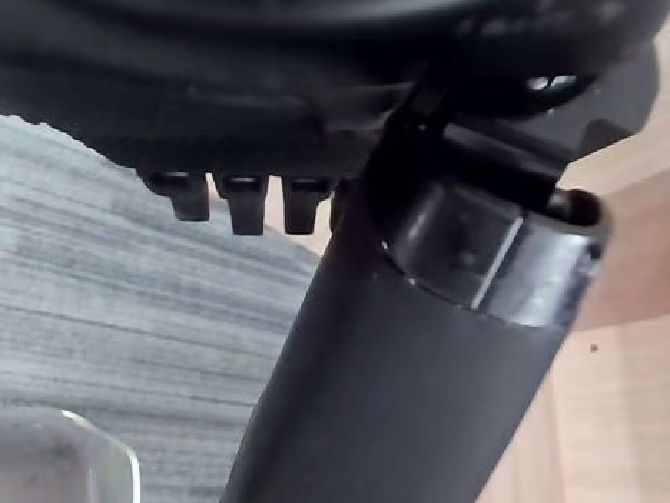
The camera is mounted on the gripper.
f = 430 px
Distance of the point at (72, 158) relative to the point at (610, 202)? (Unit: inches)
roughly 22.1 in
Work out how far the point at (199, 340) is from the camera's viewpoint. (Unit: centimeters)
50.4 cm or so.
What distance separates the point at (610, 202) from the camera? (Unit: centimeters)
Its depth is about 40.2 cm.
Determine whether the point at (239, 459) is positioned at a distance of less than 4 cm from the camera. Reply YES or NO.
NO
